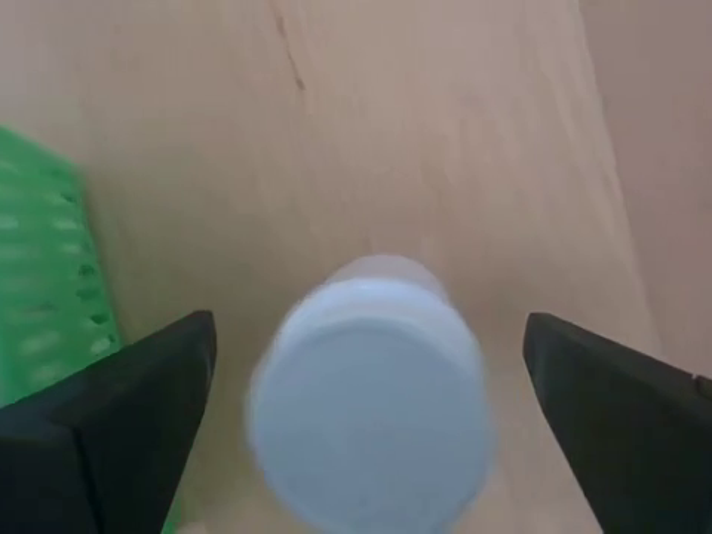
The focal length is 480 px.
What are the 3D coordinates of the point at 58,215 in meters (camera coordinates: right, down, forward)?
(-0.080, -0.014, 0.123)

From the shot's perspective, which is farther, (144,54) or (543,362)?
(144,54)

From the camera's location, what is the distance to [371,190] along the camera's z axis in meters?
0.133

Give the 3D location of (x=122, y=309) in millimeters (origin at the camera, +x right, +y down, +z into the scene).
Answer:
(-71, 13, 142)

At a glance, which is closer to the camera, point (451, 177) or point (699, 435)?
point (699, 435)

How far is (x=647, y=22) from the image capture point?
0.405 feet

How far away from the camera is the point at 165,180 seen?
0.137m

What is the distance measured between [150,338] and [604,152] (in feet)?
0.387

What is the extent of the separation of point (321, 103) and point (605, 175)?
77 millimetres

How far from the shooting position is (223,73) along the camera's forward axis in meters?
0.133

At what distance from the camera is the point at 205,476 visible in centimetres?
14.4

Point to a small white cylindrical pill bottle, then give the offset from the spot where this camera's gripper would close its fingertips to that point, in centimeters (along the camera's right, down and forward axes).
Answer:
(371, 399), offset (0.0, 0.1, -4.0)

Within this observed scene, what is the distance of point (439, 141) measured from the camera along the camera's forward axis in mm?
130

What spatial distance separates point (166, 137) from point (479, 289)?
9.9cm

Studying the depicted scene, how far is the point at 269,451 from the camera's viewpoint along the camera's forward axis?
0.072 meters

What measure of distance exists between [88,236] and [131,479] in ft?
0.301

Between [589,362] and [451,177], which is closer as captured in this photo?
[589,362]

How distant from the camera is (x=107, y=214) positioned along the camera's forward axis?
0.456 ft
